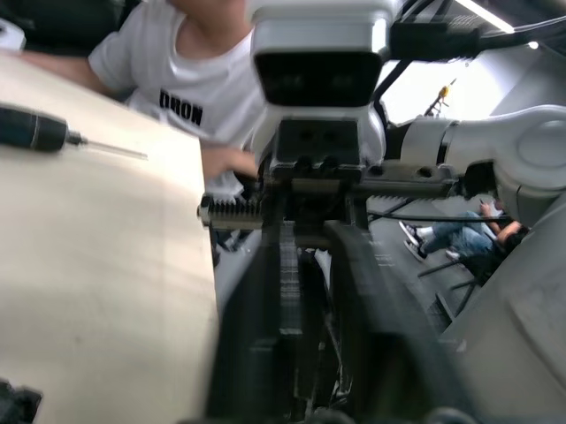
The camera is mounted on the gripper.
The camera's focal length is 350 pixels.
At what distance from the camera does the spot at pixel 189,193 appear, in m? Approx. 0.472 m
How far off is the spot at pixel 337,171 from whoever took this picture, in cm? Approx. 13.2 cm
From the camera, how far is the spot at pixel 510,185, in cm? Approx. 27.4 cm
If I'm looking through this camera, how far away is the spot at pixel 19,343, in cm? Approx. 21.6 cm
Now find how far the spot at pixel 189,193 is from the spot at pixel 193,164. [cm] Approx. 9.1 cm
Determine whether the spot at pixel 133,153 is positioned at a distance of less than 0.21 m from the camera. No
